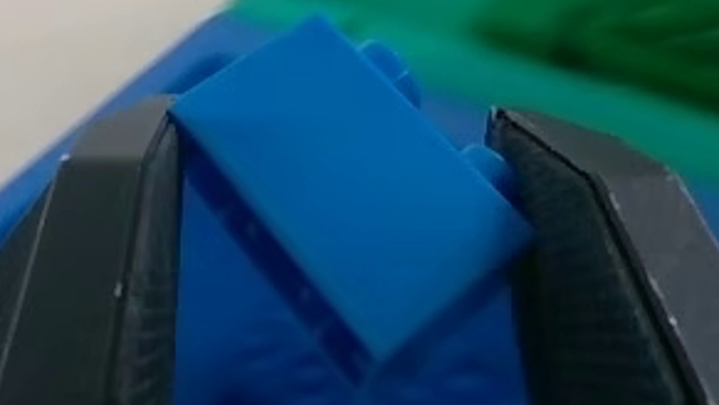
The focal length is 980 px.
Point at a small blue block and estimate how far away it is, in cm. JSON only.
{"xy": [352, 186], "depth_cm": 9.0}
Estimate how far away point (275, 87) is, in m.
0.099
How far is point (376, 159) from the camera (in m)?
0.092
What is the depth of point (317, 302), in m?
0.086
